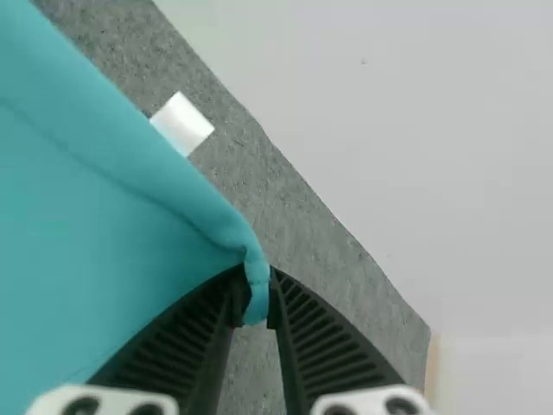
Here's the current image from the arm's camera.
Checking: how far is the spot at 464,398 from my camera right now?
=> 51.6 centimeters, roughly.
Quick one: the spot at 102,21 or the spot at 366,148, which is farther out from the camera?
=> The farther one is the spot at 366,148.
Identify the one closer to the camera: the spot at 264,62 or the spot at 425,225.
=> I'd say the spot at 264,62.
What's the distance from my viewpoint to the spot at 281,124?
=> It's roughly 40.3 centimeters from the lens.
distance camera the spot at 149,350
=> That's 8.8 centimeters.
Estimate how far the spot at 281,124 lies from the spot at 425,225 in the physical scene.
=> Roughly 20.0 centimeters.
